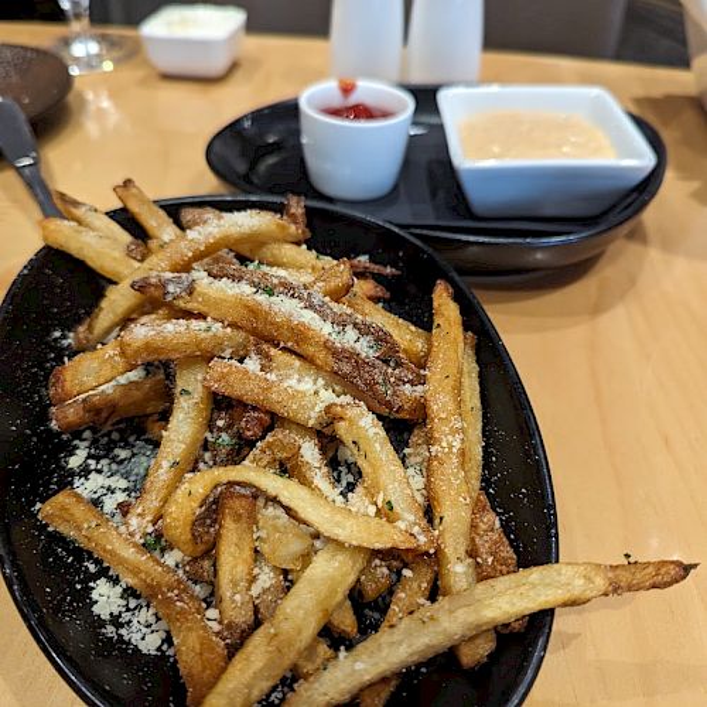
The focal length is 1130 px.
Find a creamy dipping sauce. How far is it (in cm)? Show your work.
Location: (532, 136)
Opposite edges: (460, 133), (610, 142)
Span in the image = √((610 - 460)² + (142 - 133)²) = 150 px
Actual span ≈ 7.4 cm
Depth = focal length · actual span / span in the image = 1130 · 7.4 / 150 = 55.7 cm
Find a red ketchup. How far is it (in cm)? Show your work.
Location: (354, 106)
Opposite edges: (323, 108), (389, 116)
Span in the image = √((389 - 323)² + (116 - 108)²) = 66 px
Actual span ≈ 3.3 cm
Depth = focal length · actual span / span in the image = 1130 · 3.3 / 66 = 56.5 cm
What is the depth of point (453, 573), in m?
0.37
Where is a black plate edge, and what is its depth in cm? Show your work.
Location: (494, 222)
Opposite edges: (209, 167), (646, 205)
Span in the image = √((646 - 209)² + (205 - 167)²) = 439 px
Actual span ≈ 20.1 cm
Depth = focal length · actual span / span in the image = 1130 · 20.1 / 439 = 51.7 cm
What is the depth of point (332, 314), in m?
0.41
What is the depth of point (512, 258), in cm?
49.4
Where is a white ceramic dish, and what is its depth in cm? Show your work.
Location: (545, 176)
Opposite edges: (448, 142), (652, 167)
Span in the image = √((652 - 448)² + (167 - 142)²) = 206 px
Actual span ≈ 9.5 cm
Depth = focal length · actual span / span in the image = 1130 · 9.5 / 206 = 52.1 cm
